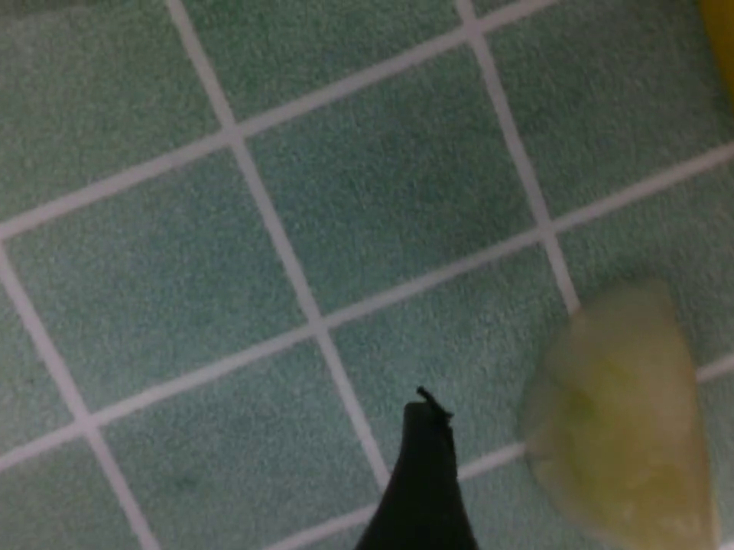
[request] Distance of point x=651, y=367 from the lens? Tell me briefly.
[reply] I'd estimate 6.4 inches.
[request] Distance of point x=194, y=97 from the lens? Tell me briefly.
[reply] I'd estimate 5.9 inches.
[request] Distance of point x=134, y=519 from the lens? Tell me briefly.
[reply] I'd estimate 6.4 inches.
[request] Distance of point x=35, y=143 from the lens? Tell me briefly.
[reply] I'd estimate 5.8 inches.
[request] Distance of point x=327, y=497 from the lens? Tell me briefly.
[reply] I'd estimate 6.5 inches.
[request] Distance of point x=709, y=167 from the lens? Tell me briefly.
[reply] I'd estimate 6.4 inches.
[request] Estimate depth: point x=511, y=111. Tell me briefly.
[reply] I'd say 6.2 inches.
